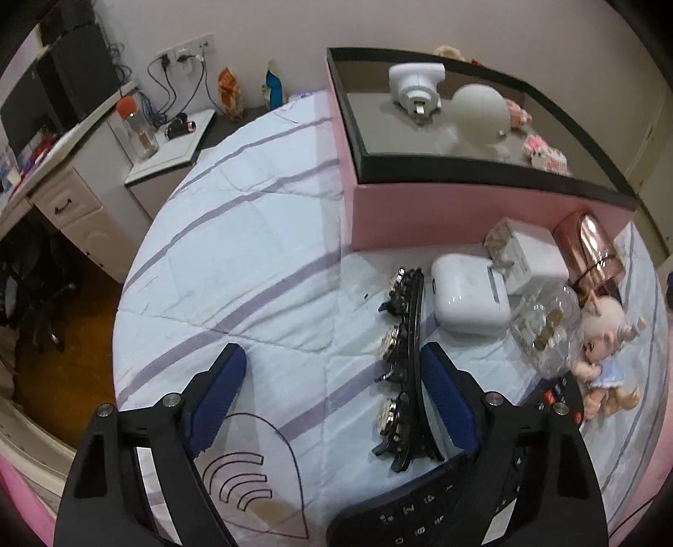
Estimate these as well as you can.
**camera to the pink box seen at [442, 219] distance pls
In millimeters, please. Leave out the unit.**
119

**Pixel [171, 177] is how far from the camera? In millimeters, please. Leave out the unit.**
702

**From the camera, how far is pixel [325, 105]? In millimeters, please. Leave out the unit.**
227

**Depth of pixel [515, 403] from the viewer? In millimeters, please. Leave out the unit.**
92

**i need the depth for the striped cloth seen at [253, 253]
In millimeters, please. Leave out the unit.**
136

**How much further from the camera does pixel [322, 173] appear to be than pixel [231, 427]? In millimeters, please. Leave out the unit.**
77

**Distance from camera to pixel [380, 404]: does it exceed 50 millimetres? Answer yes or no.**
Yes

